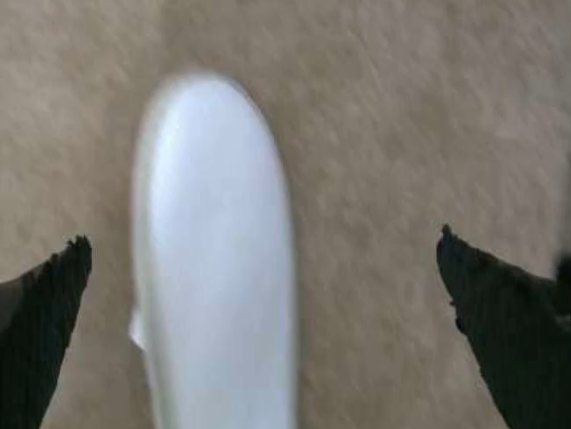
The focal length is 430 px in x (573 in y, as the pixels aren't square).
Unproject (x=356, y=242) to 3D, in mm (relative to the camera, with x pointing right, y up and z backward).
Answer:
(49, -15, -312)

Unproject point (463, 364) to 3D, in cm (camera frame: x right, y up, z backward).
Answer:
(13.2, -8.5, -33.2)

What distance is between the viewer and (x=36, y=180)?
0.800 ft

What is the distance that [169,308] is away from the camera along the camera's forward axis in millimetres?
214

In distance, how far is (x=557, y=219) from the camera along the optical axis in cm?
37.4

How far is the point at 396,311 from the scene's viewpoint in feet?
1.04

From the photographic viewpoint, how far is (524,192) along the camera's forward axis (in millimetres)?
366

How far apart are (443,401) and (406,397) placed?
0.03 m

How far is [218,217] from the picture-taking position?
0.24 meters

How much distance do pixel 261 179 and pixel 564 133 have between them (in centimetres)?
27.1

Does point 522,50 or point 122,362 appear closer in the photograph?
point 122,362

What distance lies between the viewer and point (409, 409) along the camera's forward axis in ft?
1.03

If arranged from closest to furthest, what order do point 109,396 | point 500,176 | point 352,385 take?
point 109,396 < point 352,385 < point 500,176

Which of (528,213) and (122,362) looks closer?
(122,362)

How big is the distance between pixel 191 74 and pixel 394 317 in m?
0.19

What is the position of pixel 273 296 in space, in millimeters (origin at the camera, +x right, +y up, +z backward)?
(-8, -38, -262)

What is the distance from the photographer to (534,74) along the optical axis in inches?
14.95

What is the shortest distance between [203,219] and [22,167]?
0.11 metres

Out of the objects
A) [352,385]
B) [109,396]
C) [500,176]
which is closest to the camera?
[109,396]

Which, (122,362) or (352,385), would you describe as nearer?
(122,362)

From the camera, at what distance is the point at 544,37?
386mm

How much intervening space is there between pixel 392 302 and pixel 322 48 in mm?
145

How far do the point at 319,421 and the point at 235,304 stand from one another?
0.314 ft
